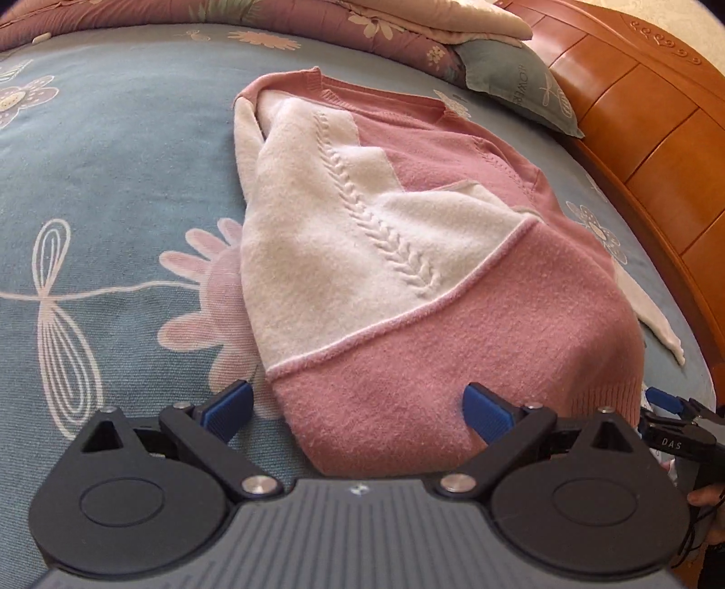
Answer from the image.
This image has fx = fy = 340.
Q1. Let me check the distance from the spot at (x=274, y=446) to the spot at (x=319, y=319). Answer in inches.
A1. My estimate is 2.4 inches.

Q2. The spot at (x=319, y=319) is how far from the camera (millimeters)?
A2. It's about 157 millimeters away.

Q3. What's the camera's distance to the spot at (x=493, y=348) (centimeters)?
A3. Approximately 15.9 centimeters.

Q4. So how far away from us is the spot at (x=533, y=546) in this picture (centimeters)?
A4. Close to 3.8 centimeters.

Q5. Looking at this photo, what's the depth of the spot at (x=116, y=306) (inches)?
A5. I'd say 5.5 inches.

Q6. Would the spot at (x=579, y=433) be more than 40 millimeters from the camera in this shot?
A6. yes

